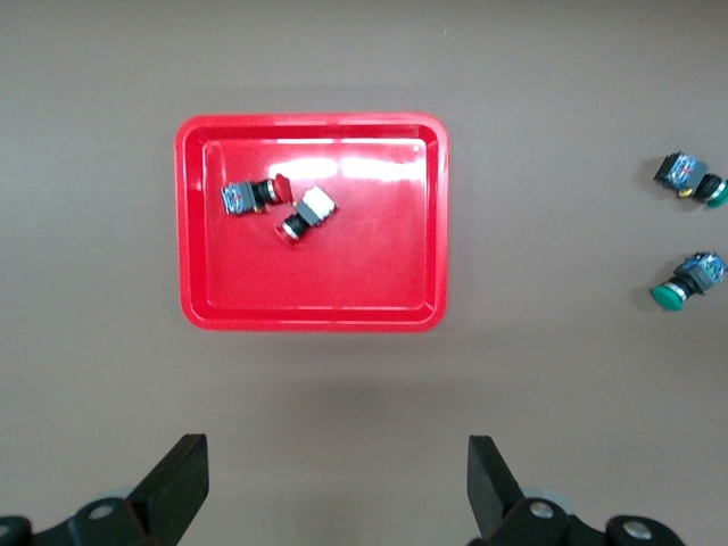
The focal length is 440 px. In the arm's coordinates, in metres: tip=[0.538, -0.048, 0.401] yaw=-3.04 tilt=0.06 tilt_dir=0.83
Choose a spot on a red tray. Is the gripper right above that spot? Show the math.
Red tray: at (365, 272)
Where the gripper would land: (374, 285)
Gap right in the picture ≈ -0.011 m
Gap up in the picture ≈ 0.016 m
Picture right, in the arm's axes = (cos(yaw), sin(yaw)) = (cos(-3.04), sin(-3.04)) = (-0.995, -0.101)
Picture up, in the arm's axes = (-sin(yaw), cos(yaw)) = (0.101, -0.995)
Move = gap right × picture right + gap up × picture up = -0.011 × (-0.995, -0.101) + 0.016 × (0.101, -0.995) = (0.013, -0.015) m
Target = tip + move = (0.538, -0.048) + (0.013, -0.015) = (0.551, -0.063) m
Length of the move = √(0.013² + (-0.015)²) = 0.01985 m
Lined up (within 0.02 m)? 0.01985 < 0.02, so yes
